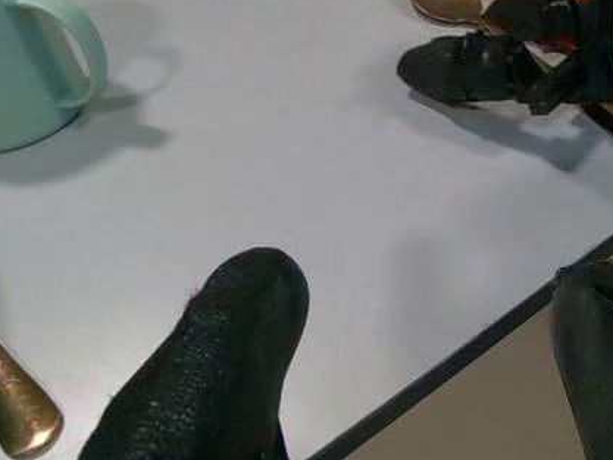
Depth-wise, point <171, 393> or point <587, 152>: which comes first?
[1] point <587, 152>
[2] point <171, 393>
[2] point <171, 393>
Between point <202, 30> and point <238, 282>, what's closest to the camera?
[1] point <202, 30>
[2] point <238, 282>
[2] point <238, 282>
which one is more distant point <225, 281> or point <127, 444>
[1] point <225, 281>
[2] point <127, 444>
[1] point <225, 281>
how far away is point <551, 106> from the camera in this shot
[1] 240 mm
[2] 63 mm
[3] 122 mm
[1] 240 mm
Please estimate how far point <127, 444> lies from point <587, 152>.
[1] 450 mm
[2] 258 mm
[2] 258 mm
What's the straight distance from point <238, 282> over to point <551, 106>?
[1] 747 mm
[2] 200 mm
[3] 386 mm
[2] 200 mm
